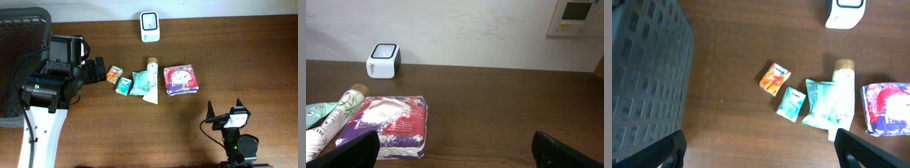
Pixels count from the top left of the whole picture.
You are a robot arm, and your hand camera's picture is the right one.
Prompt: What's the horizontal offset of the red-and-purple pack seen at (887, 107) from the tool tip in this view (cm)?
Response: right: 30 cm

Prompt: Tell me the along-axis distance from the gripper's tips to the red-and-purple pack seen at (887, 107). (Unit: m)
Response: approximately 0.22 m

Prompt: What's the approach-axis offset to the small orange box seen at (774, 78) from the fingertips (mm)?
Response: approximately 293 mm

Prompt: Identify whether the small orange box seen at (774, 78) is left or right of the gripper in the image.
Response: right

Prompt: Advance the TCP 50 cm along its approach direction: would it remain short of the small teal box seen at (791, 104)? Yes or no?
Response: no

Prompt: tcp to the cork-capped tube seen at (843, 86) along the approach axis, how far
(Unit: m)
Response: approximately 0.27 m

